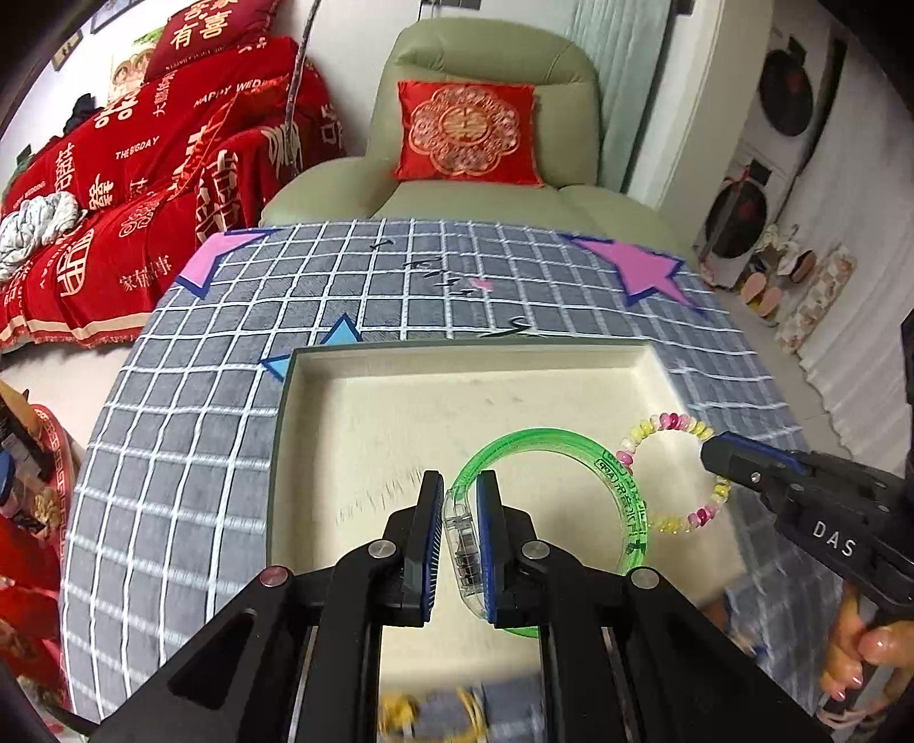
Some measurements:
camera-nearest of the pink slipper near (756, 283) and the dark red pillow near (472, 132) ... the dark red pillow
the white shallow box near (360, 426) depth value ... 23.2 cm
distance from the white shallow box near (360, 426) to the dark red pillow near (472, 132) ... 92.4 cm
